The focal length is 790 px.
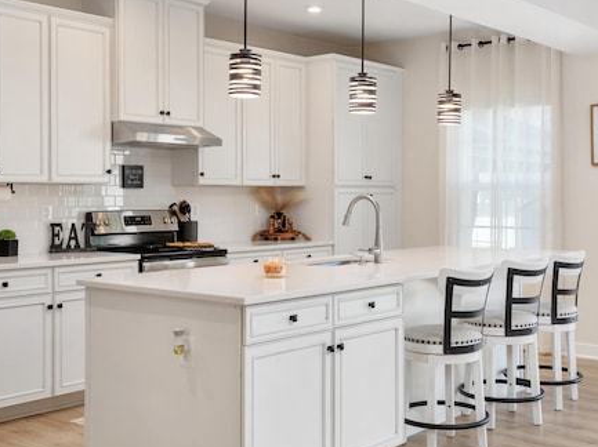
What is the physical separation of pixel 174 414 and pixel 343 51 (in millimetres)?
5081

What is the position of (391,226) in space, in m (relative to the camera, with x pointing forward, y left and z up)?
(7.35, -0.86, -0.03)

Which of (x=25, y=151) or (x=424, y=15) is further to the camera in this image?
(x=424, y=15)

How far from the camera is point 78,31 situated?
202 inches

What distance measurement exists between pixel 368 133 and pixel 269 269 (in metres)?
3.67

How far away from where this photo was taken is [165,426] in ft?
10.8

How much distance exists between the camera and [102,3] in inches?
212

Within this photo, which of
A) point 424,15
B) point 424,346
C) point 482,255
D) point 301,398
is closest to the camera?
point 301,398

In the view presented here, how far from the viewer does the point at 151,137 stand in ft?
17.5

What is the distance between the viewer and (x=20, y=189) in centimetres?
522

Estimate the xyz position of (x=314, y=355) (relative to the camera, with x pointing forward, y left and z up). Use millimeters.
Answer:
(3303, -64, -550)

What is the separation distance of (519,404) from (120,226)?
302 centimetres

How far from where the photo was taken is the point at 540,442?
4.13 m

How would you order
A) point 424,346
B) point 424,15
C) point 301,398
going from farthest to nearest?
point 424,15 > point 424,346 > point 301,398

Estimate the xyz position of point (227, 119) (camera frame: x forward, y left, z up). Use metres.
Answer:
(6.23, 0.56, 0.82)

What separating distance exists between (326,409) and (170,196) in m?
3.18

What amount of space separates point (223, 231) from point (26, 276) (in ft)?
7.15

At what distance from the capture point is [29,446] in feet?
13.7

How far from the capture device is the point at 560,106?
641 cm

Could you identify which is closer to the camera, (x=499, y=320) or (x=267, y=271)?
(x=267, y=271)

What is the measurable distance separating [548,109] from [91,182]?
366 cm

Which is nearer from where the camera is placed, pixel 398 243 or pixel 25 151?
pixel 25 151

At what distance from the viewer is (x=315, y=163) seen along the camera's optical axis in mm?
6883
